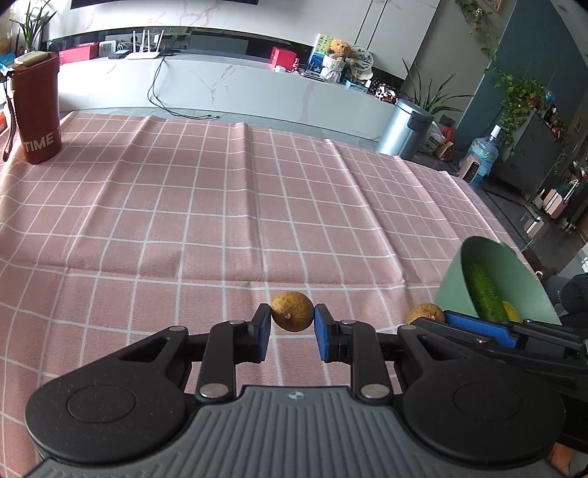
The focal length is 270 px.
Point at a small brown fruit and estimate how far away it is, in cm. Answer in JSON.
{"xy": [292, 311], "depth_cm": 14.2}
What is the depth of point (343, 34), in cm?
138.1
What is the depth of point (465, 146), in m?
2.20
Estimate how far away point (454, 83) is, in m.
1.72
